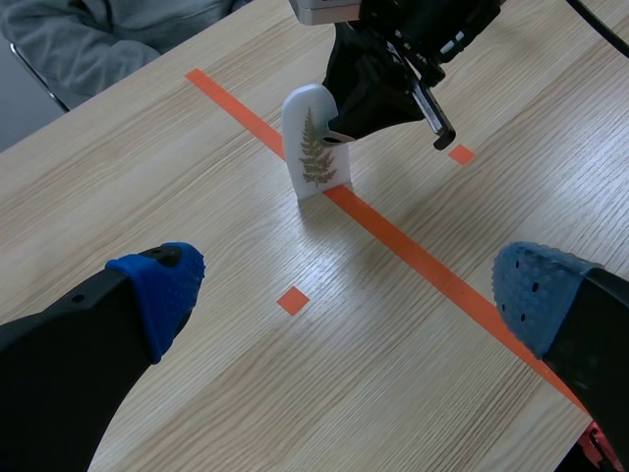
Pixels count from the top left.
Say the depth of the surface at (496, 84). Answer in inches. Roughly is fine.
The camera is 16 in from the surface at (496, 84).
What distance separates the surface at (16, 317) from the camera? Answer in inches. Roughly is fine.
It's 14 in away.
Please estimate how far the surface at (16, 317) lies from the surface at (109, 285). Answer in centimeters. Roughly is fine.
The distance is about 36 cm.
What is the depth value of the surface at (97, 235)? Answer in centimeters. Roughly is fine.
The camera is 38 cm from the surface at (97, 235).
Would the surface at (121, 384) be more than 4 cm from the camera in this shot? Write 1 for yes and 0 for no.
1
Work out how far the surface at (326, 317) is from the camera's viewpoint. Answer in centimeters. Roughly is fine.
The surface at (326, 317) sits about 31 cm away.
